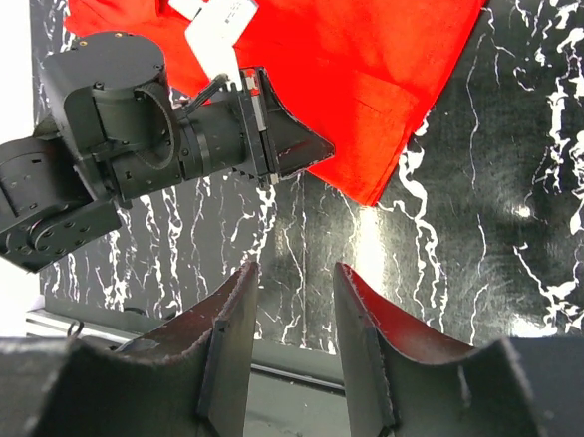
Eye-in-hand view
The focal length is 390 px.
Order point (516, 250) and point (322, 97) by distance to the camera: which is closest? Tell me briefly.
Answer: Should be point (516, 250).
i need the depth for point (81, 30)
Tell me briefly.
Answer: Close to 62.3cm.
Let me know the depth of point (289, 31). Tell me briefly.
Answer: Estimated at 42.1cm.
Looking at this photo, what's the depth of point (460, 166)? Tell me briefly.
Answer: Close to 34.2cm.
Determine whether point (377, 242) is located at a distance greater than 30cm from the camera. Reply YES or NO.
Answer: YES
